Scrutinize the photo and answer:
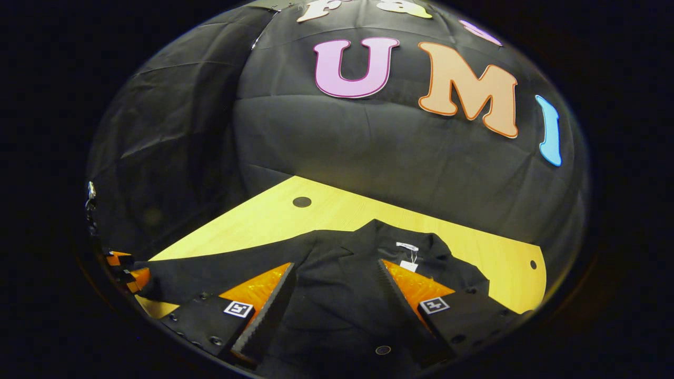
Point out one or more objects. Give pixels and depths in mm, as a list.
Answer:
- black jacket [337,274]: 267 mm
- counter [337,210]: 482 mm

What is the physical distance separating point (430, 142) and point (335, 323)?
54.6 cm

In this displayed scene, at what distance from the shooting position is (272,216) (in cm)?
42.4

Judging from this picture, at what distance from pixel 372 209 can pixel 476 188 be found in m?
0.361

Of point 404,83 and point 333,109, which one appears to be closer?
point 404,83

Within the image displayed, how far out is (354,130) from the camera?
503mm

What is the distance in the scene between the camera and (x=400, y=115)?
42.3 cm

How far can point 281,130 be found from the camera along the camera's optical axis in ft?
2.006

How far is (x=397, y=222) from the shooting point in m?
0.454

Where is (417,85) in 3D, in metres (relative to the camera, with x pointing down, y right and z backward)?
(-0.400, 0.247, -0.344)

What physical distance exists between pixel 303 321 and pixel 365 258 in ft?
0.566

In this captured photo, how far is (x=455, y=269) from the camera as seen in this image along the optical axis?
27.7 cm

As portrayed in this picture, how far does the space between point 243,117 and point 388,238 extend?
2.750ft

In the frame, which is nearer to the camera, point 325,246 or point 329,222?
point 325,246

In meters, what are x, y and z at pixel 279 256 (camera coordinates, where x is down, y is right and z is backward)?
(0.108, -0.099, -0.304)

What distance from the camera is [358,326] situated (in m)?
0.186

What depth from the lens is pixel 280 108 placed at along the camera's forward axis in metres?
0.560

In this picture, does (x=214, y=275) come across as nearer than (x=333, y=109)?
Yes
